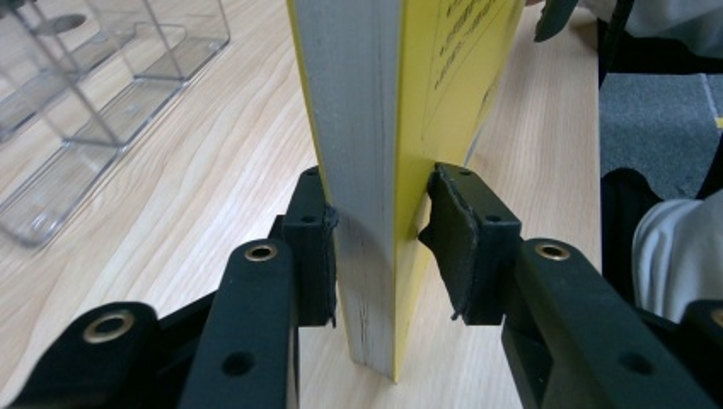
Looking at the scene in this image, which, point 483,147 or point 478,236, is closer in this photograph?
point 478,236

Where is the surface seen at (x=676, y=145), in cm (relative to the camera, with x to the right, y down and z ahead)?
(91.6, -17.3, 107.0)

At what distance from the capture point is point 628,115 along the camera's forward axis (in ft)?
3.804

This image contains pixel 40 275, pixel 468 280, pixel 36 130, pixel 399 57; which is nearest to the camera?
pixel 399 57

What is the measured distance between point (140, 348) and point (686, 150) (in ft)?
4.600

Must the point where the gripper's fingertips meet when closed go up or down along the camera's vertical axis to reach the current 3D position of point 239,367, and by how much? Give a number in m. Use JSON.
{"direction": "down", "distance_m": 0.021}

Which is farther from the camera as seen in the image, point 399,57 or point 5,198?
point 5,198

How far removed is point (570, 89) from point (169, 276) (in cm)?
28.9

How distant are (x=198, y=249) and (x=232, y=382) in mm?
167

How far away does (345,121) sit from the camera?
0.068 m

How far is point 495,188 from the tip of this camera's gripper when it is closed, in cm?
12.2

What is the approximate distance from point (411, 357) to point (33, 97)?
354 mm

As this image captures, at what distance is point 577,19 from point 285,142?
28.9cm

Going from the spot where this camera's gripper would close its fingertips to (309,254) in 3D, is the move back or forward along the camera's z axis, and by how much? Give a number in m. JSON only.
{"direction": "back", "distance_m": 0.032}

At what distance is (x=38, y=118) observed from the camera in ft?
0.916

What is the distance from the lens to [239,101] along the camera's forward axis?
0.922 feet

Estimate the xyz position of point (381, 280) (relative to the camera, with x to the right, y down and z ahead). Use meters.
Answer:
(0.005, 0.020, 0.096)

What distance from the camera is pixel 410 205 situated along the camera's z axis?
9.0 cm

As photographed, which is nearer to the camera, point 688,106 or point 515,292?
point 515,292

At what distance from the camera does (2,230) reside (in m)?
0.210

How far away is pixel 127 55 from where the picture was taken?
1.092 ft

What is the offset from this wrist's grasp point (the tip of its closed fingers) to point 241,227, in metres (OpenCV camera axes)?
(-0.077, 0.011, 0.093)

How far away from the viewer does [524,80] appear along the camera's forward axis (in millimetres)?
278

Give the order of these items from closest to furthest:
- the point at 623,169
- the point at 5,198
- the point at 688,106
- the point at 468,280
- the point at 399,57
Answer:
the point at 399,57 → the point at 468,280 → the point at 5,198 → the point at 623,169 → the point at 688,106

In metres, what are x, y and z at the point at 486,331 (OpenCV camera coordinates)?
(0.055, 0.056, 0.162)

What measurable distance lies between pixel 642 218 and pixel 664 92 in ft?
4.242

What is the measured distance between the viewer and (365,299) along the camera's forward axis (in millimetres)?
105
